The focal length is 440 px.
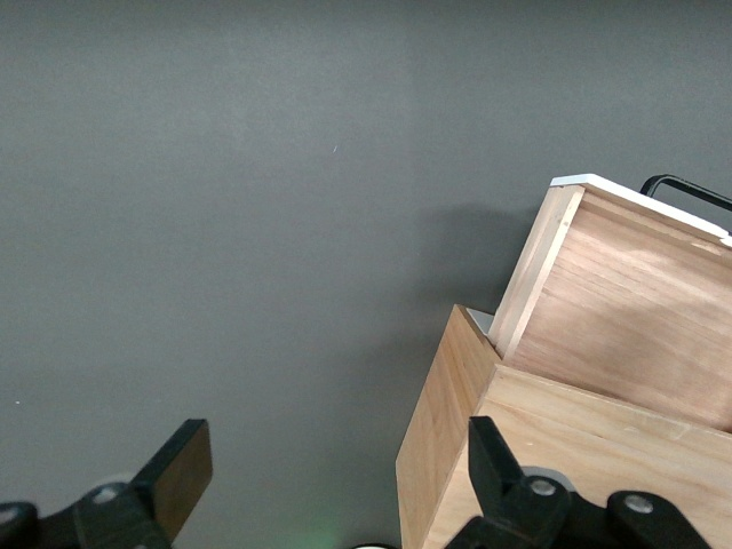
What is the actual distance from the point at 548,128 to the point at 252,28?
380 mm

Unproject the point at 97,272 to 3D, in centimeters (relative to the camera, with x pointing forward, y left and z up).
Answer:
(59.4, 36.7, 0.9)

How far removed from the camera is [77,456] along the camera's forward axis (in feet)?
2.165

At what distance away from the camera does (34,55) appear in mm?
534

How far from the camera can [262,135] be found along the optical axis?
55.3 cm

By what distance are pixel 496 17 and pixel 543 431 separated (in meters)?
0.464

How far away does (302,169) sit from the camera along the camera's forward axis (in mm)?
562

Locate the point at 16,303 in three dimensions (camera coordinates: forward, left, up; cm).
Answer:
(60.6, 48.7, -3.3)

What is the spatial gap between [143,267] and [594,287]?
556 millimetres

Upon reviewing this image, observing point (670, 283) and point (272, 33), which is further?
point (272, 33)

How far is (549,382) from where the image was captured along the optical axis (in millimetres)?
397

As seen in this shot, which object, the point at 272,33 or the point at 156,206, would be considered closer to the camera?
the point at 272,33

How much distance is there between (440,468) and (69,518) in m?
0.403

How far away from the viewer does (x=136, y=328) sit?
61.3 centimetres

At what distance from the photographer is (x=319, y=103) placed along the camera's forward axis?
544 mm

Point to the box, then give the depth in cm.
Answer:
[549, 459], 41.2 cm

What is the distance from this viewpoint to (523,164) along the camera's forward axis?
1.830 feet

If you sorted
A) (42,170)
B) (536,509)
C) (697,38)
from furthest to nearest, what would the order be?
(42,170)
(697,38)
(536,509)
